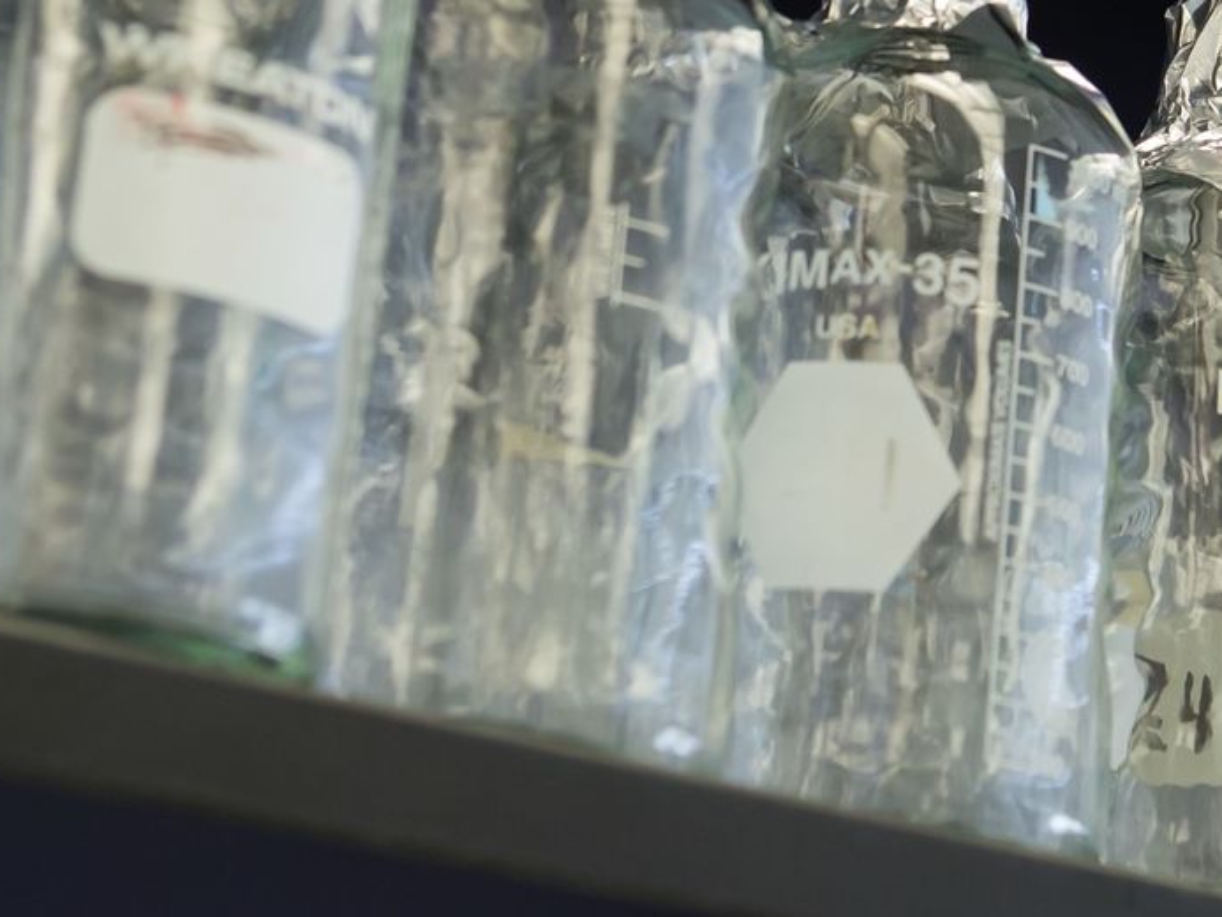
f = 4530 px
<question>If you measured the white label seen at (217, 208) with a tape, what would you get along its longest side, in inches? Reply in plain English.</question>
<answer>Somewhere around 2.7 in.</answer>
